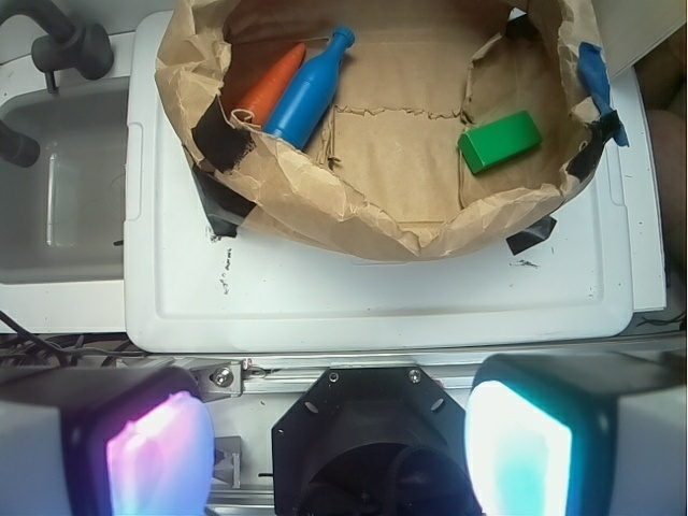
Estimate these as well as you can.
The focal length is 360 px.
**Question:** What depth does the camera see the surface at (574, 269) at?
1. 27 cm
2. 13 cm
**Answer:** 1.

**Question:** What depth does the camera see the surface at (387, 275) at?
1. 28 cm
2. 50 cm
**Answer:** 1.

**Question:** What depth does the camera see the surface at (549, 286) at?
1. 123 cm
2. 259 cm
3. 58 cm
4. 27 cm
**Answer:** 4.

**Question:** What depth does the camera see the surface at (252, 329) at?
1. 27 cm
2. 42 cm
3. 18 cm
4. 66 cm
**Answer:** 1.

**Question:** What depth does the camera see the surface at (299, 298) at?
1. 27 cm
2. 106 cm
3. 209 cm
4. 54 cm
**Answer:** 1.

